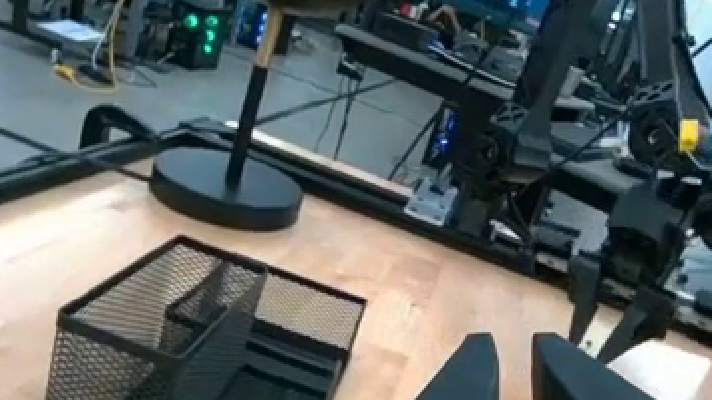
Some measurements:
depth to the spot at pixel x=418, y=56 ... 1345mm.
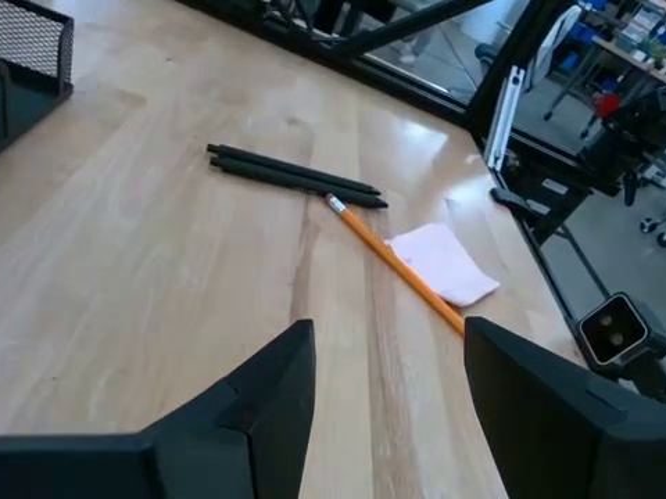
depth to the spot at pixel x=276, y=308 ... 244mm.
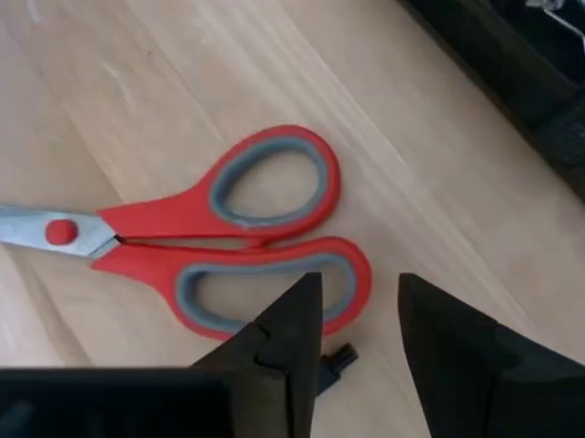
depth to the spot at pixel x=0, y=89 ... 174mm.
